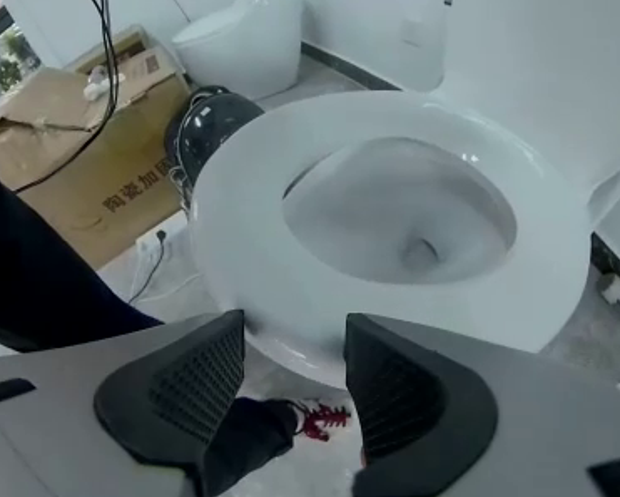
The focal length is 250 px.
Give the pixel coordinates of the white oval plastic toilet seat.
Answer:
(234,203)

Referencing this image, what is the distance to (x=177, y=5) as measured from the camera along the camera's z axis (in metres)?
0.87

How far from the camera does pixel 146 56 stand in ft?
2.19

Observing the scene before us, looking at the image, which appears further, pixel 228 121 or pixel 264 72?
pixel 264 72

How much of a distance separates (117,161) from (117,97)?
0.18 meters

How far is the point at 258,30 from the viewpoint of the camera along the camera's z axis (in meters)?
0.78

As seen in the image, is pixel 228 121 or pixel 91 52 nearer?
pixel 228 121

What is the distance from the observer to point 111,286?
0.74m

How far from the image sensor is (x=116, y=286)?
0.74 metres

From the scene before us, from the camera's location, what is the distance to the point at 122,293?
72.8 centimetres

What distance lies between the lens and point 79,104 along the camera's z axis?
53.0cm

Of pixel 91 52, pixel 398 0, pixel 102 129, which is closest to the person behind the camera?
pixel 102 129

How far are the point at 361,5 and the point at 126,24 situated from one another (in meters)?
1.24

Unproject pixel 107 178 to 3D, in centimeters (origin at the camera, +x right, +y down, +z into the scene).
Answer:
(-58.2, -17.5, 58.2)

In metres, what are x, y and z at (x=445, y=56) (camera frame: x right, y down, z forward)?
(0.246, -0.322, 0.330)

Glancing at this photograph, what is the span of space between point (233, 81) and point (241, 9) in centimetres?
32.8

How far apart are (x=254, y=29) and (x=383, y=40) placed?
1.767ft

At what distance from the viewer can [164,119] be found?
57.0cm
